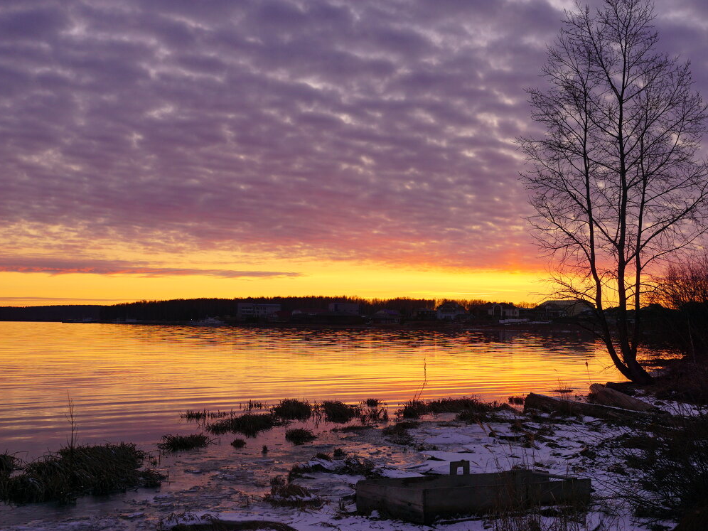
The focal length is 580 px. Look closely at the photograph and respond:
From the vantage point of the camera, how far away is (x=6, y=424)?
683 inches

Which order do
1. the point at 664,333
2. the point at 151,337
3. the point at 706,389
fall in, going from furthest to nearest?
the point at 151,337
the point at 664,333
the point at 706,389

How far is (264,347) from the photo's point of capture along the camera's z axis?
187 ft

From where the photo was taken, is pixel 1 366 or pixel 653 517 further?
pixel 1 366

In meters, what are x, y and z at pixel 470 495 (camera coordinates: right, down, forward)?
(1.60, 3.16, 7.92)

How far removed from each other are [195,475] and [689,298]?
70.0ft

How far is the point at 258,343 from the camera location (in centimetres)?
6379

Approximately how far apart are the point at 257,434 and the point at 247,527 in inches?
309

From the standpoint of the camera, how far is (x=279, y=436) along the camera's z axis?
15.4 m

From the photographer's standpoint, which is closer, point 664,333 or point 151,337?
point 664,333

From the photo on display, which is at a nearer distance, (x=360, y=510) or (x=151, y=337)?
(x=360, y=510)

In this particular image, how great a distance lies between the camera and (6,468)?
11.7 meters

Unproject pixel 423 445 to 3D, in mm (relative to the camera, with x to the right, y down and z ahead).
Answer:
(1648, 4268, 13667)

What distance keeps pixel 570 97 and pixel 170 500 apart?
1883cm

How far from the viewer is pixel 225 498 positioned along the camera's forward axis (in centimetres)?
963

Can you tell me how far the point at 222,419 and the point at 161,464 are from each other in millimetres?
5154

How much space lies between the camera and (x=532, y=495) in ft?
25.1

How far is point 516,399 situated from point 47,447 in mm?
15576

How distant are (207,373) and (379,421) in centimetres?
1718

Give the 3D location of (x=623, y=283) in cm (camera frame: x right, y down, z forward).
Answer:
(972, 67, 2053)

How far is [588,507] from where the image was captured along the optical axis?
777 centimetres

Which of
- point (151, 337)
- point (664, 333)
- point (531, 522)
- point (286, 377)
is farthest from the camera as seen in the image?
point (151, 337)

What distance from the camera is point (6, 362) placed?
125 feet
